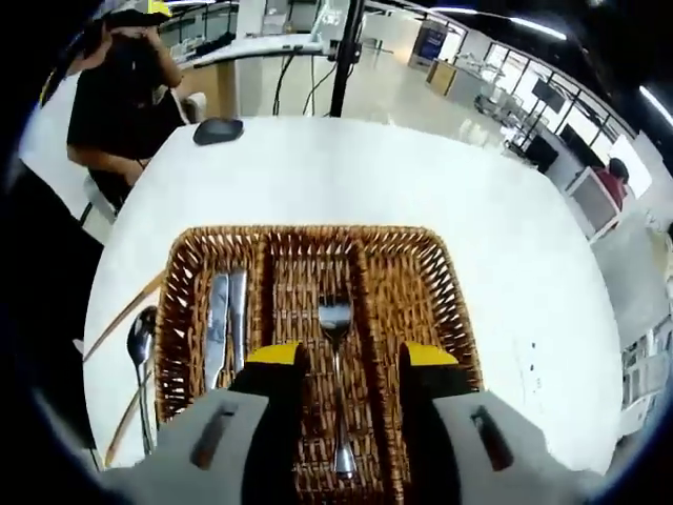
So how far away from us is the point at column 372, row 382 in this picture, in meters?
Roughly 0.154 m from the viewpoint.
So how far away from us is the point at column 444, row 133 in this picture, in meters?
Roughly 2.411 m from the viewpoint.
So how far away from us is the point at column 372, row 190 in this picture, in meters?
Roughly 0.305 m from the viewpoint.
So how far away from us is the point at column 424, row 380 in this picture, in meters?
Roughly 0.074 m from the viewpoint.
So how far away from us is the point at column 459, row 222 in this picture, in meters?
Roughly 0.308 m from the viewpoint.
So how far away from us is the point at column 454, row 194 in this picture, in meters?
Roughly 0.342 m from the viewpoint.
